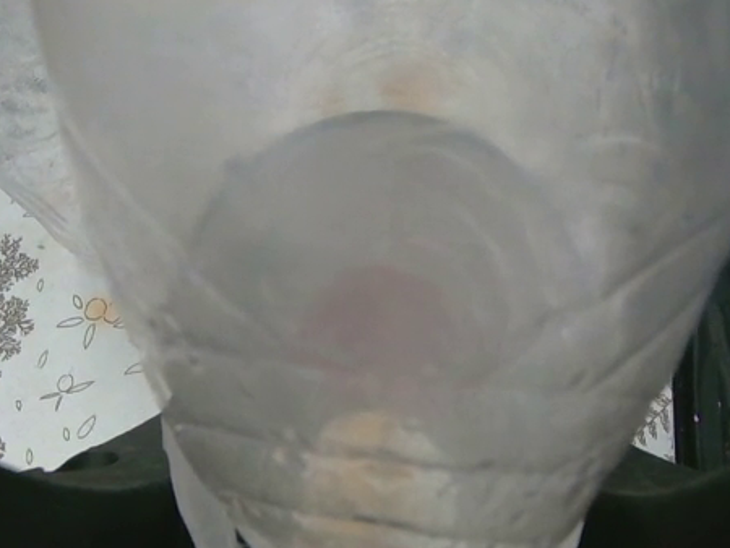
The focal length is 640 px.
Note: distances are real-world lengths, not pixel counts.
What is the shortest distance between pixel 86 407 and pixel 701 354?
24.1cm

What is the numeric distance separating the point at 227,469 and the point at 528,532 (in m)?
0.030

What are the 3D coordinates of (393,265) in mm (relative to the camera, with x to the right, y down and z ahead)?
(3, -1, 56)

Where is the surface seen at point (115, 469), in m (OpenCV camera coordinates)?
(-0.027, 0.021, 0.070)

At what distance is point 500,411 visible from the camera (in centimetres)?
5.8

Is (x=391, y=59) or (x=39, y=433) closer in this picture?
(x=391, y=59)

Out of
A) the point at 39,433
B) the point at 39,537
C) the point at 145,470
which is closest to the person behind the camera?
the point at 39,537

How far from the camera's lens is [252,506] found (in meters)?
0.064

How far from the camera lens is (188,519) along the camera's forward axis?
0.068 meters

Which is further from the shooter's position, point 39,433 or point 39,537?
point 39,433

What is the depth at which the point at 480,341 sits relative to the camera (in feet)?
0.188

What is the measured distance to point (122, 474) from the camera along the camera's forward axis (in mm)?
69

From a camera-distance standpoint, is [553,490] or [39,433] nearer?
[553,490]

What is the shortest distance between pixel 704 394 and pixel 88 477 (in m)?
0.233

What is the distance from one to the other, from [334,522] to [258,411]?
13 mm

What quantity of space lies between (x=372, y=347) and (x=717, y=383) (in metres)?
0.226

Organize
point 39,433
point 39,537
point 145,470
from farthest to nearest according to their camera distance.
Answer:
point 39,433 → point 145,470 → point 39,537

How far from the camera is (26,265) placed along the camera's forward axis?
27.7 cm

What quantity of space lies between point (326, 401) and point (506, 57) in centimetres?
3.5

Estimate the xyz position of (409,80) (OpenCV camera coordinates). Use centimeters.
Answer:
(0.4, -1.7, 5.5)

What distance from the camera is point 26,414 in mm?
252

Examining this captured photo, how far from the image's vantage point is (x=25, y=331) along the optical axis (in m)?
0.265

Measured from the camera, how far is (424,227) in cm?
5.6
